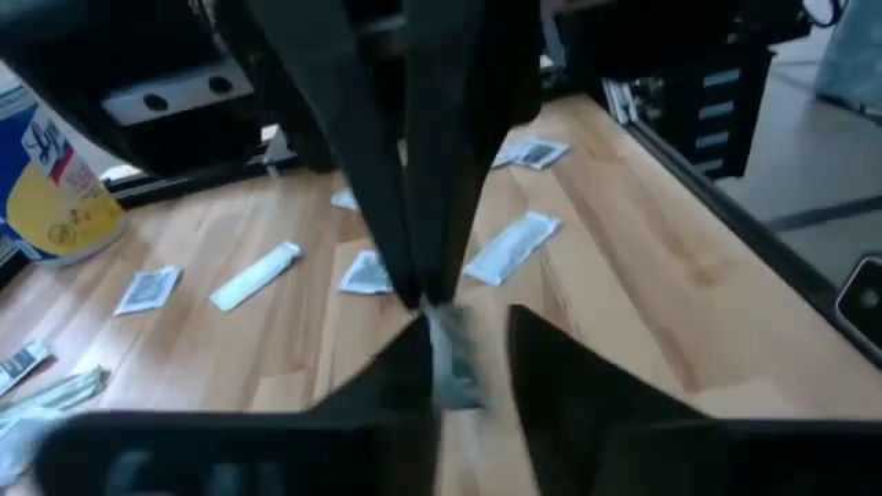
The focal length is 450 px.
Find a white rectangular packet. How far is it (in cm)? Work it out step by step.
Position in the image: (270, 266)
Endpoints: (216, 305), (297, 245)
Size in pixels = √((297 - 216)² + (305 - 245)²) = 101 px
Physical size ≈ 9.2 cm
Distance = focal length × physical size / size in pixels = 450 × 9.2 / 101 = 41.0 cm
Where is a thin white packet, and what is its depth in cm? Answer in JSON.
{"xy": [494, 263], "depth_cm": 36.4}
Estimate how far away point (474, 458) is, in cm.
24.2
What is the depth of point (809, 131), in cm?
194.4
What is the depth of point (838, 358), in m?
0.240
